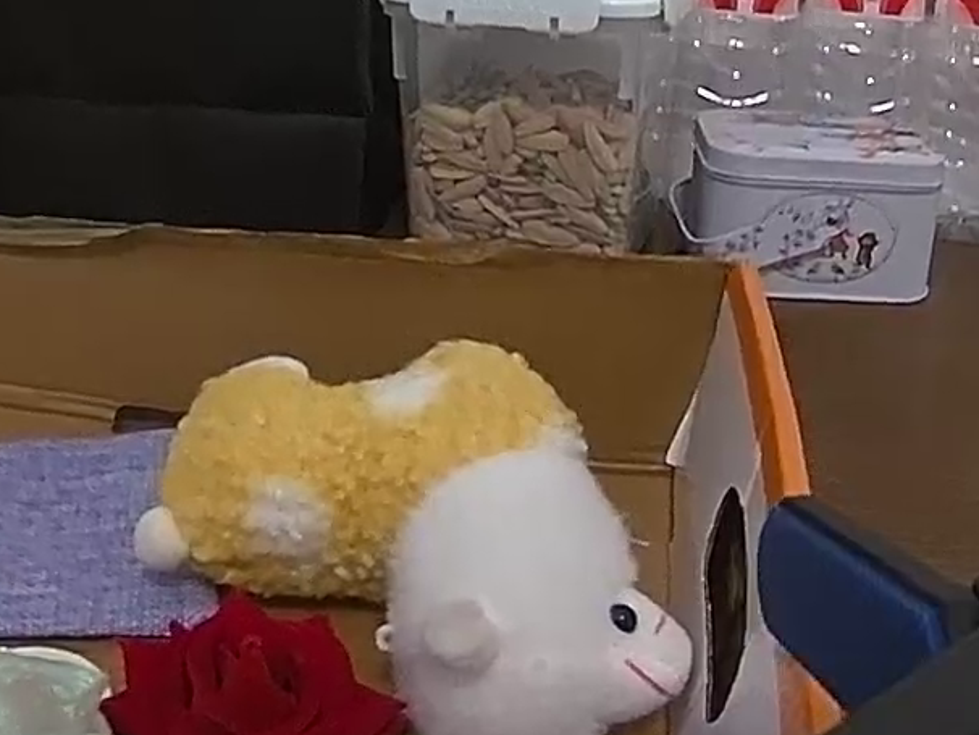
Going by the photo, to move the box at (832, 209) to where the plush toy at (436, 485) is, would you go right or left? left
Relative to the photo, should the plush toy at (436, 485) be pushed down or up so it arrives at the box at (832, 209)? up
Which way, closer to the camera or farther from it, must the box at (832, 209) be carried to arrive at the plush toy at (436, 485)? closer
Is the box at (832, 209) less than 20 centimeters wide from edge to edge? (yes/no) Yes.
